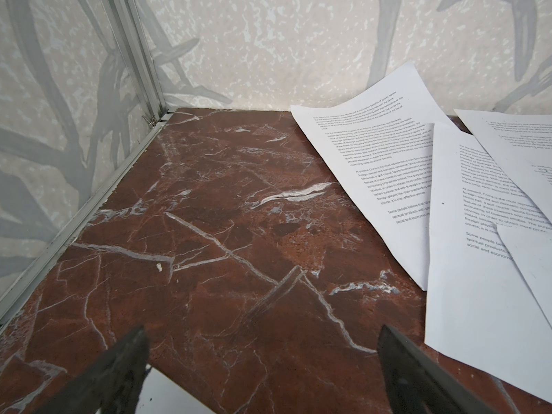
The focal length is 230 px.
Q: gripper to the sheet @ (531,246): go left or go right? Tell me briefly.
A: That's right.
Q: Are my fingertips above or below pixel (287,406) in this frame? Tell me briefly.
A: In the frame, the fingertips are above pixel (287,406).
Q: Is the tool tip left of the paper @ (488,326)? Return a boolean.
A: true
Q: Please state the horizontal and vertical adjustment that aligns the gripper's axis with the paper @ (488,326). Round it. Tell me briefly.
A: Go 6 in to the right and 2 in down.
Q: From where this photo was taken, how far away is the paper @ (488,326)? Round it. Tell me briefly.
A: The paper @ (488,326) sits about 6 in away.
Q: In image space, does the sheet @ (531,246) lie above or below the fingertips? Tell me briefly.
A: In the image, the sheet @ (531,246) is above the fingertips.
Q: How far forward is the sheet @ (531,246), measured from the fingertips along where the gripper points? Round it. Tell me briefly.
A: Roughly 4 in.
